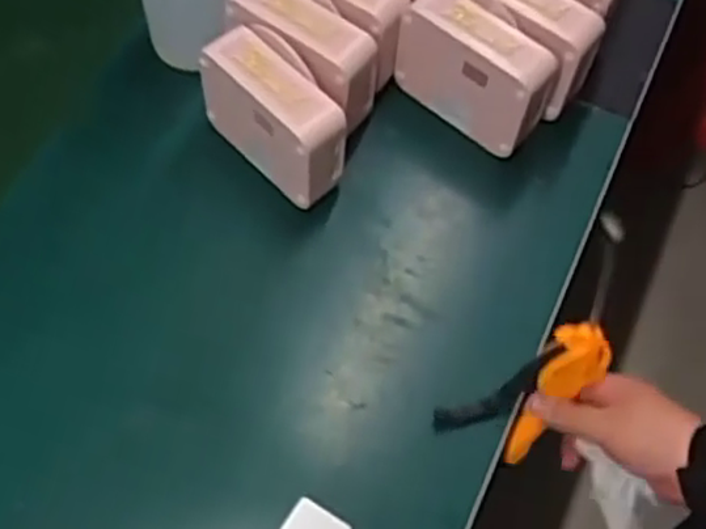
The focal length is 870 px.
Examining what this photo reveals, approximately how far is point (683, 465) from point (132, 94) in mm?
527

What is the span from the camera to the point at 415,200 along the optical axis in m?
0.717

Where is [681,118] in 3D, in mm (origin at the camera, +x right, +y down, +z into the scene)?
(490, -218, 1302)

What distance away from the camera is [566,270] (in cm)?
68.9

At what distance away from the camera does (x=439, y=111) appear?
0.745 m

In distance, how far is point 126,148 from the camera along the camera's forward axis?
744 millimetres

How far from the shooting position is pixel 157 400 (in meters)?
0.676

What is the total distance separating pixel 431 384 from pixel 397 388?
26 millimetres

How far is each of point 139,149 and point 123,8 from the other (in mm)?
124

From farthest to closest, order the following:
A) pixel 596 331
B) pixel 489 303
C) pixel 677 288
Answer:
pixel 677 288 → pixel 489 303 → pixel 596 331

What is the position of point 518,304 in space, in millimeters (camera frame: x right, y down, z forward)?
(128, 31, 675)

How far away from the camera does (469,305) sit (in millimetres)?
675

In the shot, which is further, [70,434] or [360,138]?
[360,138]

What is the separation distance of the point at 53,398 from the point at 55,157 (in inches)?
8.27

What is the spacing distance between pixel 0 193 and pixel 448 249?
0.378 meters

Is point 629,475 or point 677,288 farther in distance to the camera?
point 677,288

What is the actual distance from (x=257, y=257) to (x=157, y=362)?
0.113 metres

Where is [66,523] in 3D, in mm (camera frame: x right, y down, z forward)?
(-204, 184, 618)

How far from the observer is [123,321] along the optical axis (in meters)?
0.681

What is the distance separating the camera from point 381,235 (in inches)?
27.51

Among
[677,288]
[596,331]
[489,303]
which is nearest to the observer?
[596,331]

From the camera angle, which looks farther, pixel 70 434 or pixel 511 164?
pixel 511 164

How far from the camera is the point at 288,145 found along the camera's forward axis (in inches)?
25.16
